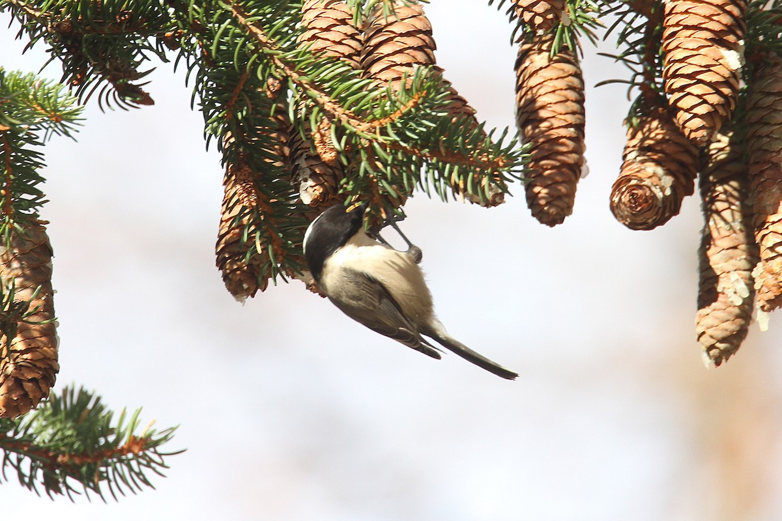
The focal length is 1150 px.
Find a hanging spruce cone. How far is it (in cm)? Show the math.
Position in the image: (726, 251)
Opposite edges: (719, 364), (730, 132)
Size in the image = √((730 - 719)² + (364 - 132)²) = 232 px
Real size ≈ 10.0 cm
Depth = focal length × real size / size in the image = 1150 × 10.0 / 232 = 49.6 cm
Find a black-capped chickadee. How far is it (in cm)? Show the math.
Position in the image: (379, 285)
Opposite edges: (310, 224), (512, 379)
Size in the image = √((512 - 310)² + (379 - 224)²) = 255 px
Real size ≈ 13.6 cm
Depth = focal length × real size / size in the image = 1150 × 13.6 / 255 = 61.3 cm
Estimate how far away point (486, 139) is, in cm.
45.1
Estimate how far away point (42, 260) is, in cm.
50.2
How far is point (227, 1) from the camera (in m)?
0.469
